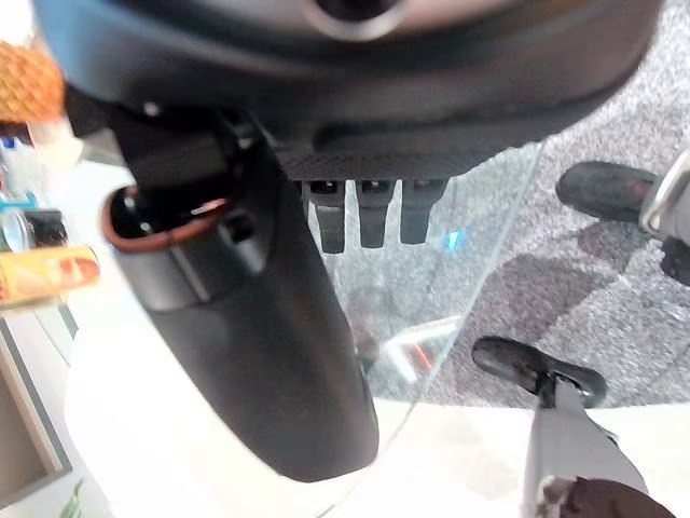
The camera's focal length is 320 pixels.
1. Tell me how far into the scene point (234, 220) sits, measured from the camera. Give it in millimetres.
Looking through the camera, point (234, 220) is about 62 mm away.
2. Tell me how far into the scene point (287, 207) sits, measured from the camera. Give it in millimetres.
Looking through the camera, point (287, 207) is about 71 mm away.
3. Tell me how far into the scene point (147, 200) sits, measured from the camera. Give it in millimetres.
Looking through the camera, point (147, 200) is about 62 mm away.
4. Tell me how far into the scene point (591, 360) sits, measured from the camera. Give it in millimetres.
Looking through the camera, point (591, 360) is about 536 mm away.
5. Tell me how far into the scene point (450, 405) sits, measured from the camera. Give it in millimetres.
Looking through the camera, point (450, 405) is about 665 mm away.
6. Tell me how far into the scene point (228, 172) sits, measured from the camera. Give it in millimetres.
Looking through the camera, point (228, 172) is about 61 mm away.
